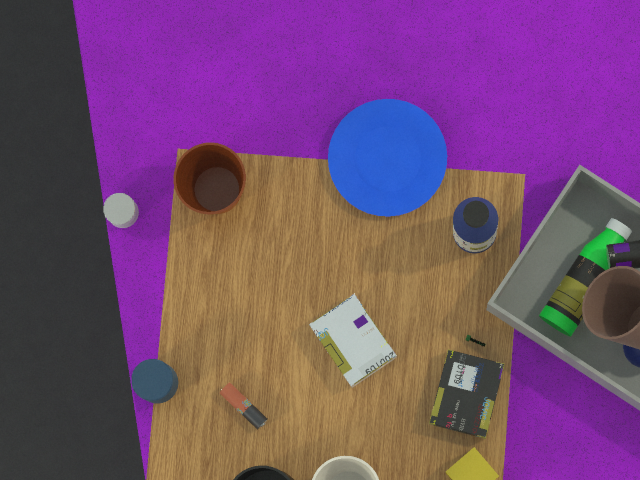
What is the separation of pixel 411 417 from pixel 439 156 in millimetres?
321

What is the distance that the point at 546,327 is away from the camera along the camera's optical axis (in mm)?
2668

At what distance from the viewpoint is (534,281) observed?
267.7 cm

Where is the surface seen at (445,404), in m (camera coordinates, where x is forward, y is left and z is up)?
(2.637, -0.151, -0.198)

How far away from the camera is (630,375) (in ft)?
8.708

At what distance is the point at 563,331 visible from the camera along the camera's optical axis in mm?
2640

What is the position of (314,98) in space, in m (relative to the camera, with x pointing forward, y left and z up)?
(2.727, 0.007, 0.176)

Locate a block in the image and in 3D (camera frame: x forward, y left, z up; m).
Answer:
(472, 468), at (2.608, -0.181, -0.272)

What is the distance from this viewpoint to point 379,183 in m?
2.704

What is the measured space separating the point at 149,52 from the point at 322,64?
21.8cm

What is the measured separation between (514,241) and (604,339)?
162 millimetres

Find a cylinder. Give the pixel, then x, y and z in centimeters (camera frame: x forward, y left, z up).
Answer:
(121, 210), at (268.9, 24.3, 3.6)

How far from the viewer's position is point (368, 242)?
269.8 cm

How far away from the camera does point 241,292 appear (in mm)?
2699

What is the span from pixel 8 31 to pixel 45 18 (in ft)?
0.212

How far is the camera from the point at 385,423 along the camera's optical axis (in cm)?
266.7
